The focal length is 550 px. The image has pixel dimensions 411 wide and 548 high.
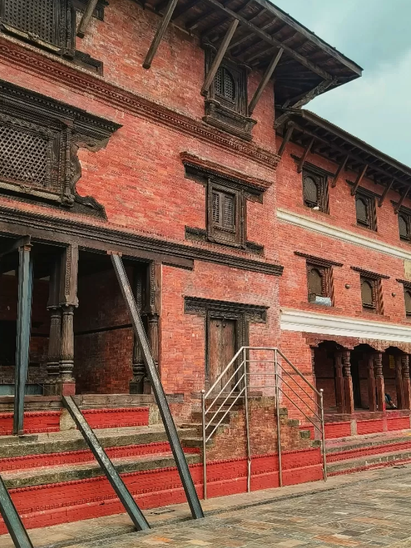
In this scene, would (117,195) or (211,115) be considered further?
(211,115)

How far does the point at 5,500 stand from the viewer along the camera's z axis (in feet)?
19.5

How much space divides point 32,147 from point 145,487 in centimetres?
628

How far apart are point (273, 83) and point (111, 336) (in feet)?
27.5

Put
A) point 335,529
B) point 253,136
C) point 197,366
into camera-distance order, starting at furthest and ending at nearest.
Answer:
1. point 253,136
2. point 197,366
3. point 335,529

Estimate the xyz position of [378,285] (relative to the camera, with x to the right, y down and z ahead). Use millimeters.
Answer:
(5980, 393, 18755)

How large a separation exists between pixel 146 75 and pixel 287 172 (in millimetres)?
5681

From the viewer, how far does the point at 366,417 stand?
16.3m

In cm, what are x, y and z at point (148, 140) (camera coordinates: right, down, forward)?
(-122, -287, 1200)

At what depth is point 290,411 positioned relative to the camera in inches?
560

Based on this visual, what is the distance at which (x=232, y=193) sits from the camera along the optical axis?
1368 centimetres

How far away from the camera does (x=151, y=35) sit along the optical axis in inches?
492

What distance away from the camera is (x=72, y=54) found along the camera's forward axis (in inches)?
432

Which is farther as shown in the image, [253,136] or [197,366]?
[253,136]

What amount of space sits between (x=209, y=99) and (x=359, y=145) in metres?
6.41

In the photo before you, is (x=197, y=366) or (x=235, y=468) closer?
(x=235, y=468)

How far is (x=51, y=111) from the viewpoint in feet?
34.6

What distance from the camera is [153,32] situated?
1255 cm

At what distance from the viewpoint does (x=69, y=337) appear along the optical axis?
10017mm

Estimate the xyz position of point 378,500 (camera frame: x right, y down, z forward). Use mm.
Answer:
(2806, 3675, 8702)

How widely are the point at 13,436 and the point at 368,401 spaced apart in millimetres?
14598

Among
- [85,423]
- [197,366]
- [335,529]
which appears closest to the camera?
[335,529]

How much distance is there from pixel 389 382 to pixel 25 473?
1711 centimetres
